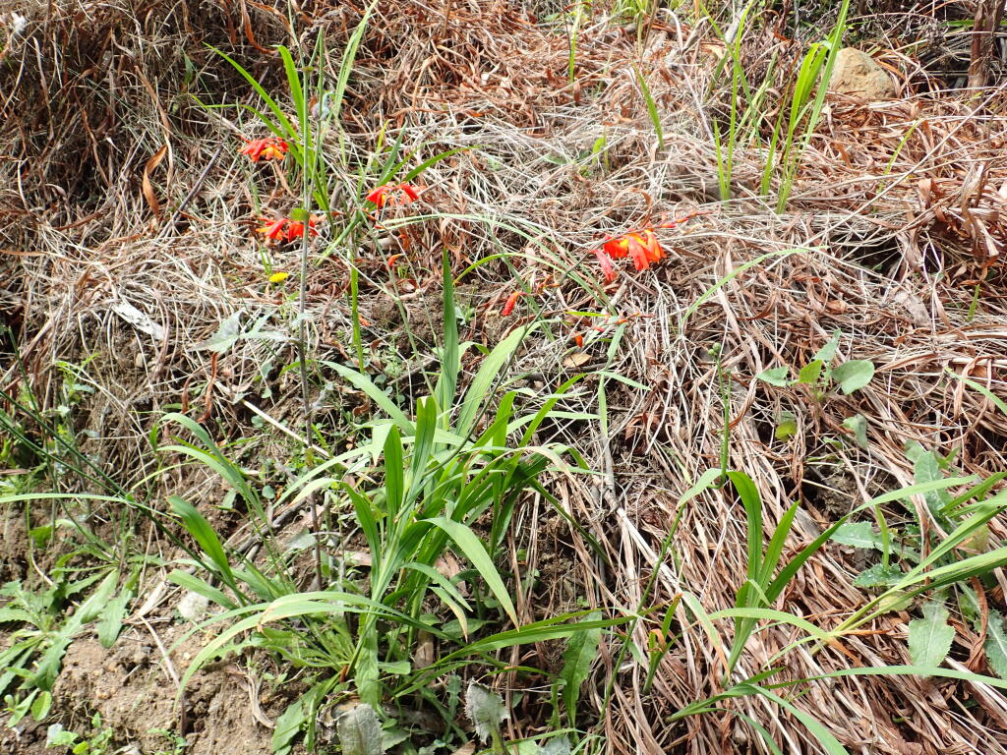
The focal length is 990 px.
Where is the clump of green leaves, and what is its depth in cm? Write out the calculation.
Position in the image: (824, 373)
Edges: (758, 377), (873, 369)
Span in pixels = √((873 - 758)² + (377 - 369)²) = 115 px
Actual span ≈ 11.2 cm
Depth = focal length × actual span / span in pixels = 990 × 11.2 / 115 = 96.4 cm
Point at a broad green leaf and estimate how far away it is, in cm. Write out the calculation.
Position in the image: (578, 665)
Edges: (570, 725), (595, 611)
Span in pixels = √((595 - 570)² + (725 - 611)²) = 117 px
Actual span ≈ 10.2 cm
Depth = focal length × actual span / span in pixels = 990 × 10.2 / 117 = 86.3 cm
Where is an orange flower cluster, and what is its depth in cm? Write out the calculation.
Position in the image: (635, 248)
Edges: (598, 264), (704, 213)
Span in pixels = √((704 - 598)² + (264 - 213)²) = 118 px
Actual span ≈ 12.3 cm
Depth = focal length × actual span / span in pixels = 990 × 12.3 / 118 = 103.2 cm
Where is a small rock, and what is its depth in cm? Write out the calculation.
Position in the image: (860, 77)
Edges: (836, 64), (895, 94)
Span in pixels = √((895 - 836)² + (94 - 64)²) = 66 px
Actual span ≈ 9.5 cm
Depth = focal length × actual span / span in pixels = 990 × 9.5 / 66 = 142.5 cm
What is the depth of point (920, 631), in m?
0.83
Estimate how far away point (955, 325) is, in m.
1.02
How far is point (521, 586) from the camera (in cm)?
93.6
